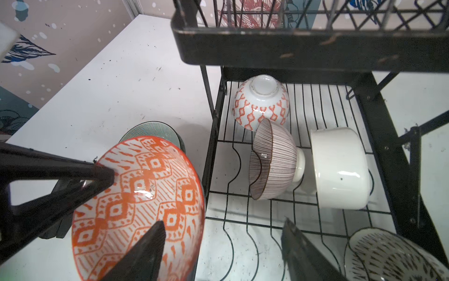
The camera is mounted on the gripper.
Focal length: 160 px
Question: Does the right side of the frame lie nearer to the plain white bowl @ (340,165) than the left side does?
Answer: yes

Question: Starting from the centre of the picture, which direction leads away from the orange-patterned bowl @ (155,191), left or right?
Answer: right

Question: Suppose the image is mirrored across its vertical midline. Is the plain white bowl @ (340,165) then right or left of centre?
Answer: left

